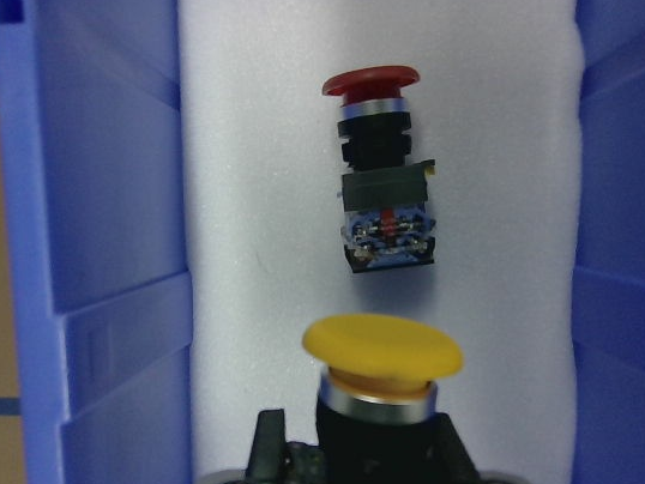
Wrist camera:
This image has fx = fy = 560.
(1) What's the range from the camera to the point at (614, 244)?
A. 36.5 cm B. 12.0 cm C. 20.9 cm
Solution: C
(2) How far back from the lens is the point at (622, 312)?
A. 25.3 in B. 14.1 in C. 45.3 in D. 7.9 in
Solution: D
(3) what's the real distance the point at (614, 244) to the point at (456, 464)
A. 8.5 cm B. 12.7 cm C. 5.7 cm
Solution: B
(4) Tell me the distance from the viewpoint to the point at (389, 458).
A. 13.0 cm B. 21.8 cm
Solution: A
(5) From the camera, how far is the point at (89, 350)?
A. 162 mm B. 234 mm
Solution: A
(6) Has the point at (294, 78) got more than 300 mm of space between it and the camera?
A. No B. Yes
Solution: A
